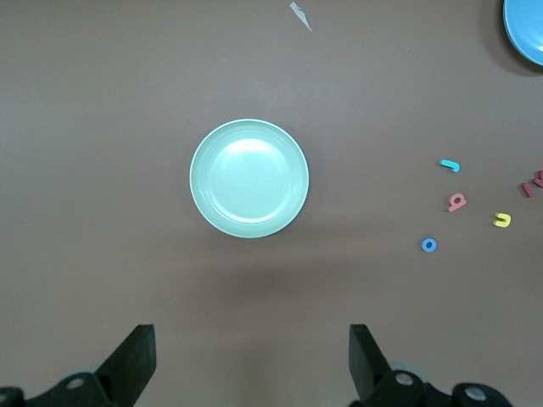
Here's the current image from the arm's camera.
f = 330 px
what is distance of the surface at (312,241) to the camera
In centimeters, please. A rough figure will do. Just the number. 59
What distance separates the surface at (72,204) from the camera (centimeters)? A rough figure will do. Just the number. 58
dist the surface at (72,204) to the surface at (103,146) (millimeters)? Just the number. 120
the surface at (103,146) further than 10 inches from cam Yes
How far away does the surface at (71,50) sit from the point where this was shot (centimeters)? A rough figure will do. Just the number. 54
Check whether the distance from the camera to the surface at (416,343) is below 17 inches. No
